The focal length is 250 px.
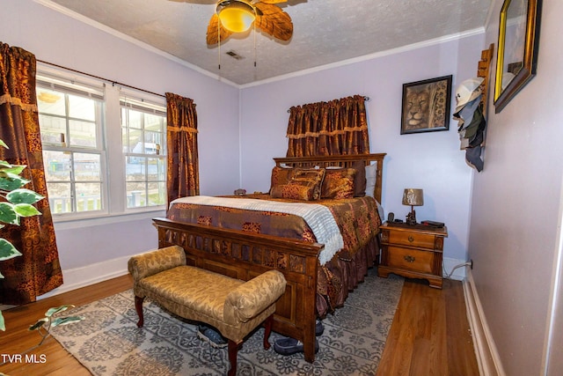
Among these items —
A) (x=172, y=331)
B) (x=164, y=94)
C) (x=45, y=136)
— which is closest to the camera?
(x=172, y=331)

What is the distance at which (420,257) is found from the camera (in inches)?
105

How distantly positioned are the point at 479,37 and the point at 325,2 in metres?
1.77

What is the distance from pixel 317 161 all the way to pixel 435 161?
1.46 metres

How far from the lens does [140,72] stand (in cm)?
304

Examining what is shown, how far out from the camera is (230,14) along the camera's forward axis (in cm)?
160

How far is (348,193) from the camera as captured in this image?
2.87 meters

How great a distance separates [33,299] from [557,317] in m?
3.42

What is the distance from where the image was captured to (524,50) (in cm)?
118

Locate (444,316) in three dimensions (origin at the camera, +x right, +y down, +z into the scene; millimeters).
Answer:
(1348, 1061, 2082)

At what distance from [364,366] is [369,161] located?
236 cm

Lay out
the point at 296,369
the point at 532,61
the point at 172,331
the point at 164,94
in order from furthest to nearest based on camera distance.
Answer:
the point at 164,94
the point at 172,331
the point at 296,369
the point at 532,61

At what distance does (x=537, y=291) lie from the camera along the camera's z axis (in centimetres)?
96

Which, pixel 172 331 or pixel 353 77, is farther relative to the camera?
pixel 353 77

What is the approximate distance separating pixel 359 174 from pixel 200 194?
2.29m

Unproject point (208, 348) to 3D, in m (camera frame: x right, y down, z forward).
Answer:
(-0.50, 1.09, 1.72)

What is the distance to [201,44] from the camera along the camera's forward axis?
121 inches

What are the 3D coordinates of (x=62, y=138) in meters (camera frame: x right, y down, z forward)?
(-2.18, -0.49, 2.51)

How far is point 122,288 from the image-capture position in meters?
2.62

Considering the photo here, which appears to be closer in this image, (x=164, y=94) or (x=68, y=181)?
(x=68, y=181)

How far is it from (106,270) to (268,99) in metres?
3.28

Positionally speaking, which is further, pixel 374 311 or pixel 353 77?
pixel 353 77

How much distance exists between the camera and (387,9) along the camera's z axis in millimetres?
2400
